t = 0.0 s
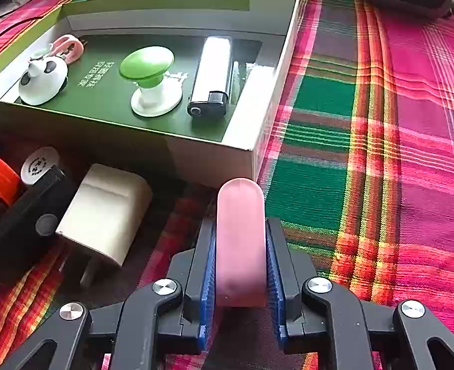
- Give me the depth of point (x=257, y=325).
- 113 mm, roughly.
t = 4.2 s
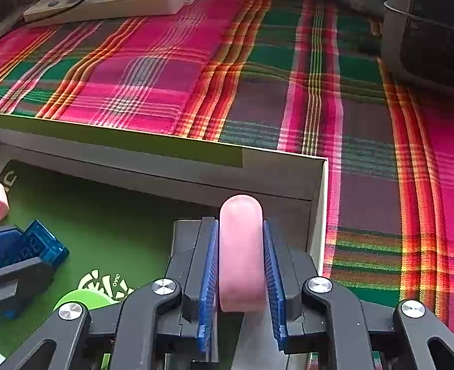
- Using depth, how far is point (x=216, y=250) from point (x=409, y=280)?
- Just about 97 mm.
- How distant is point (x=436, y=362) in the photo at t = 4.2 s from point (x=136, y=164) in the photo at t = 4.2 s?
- They're about 158 mm apart.
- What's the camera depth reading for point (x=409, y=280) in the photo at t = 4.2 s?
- Depth: 126 mm.
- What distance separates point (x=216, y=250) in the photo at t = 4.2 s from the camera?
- Estimated at 109 mm.
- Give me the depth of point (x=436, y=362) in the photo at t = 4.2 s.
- I'd say 54 mm.
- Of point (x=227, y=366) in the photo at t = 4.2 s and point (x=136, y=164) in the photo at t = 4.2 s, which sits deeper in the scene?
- That's point (x=136, y=164) in the photo at t = 4.2 s.
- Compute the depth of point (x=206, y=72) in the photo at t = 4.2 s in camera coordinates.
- I'd say 226 mm.
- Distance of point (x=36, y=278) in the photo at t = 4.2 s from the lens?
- It's 118 mm away.
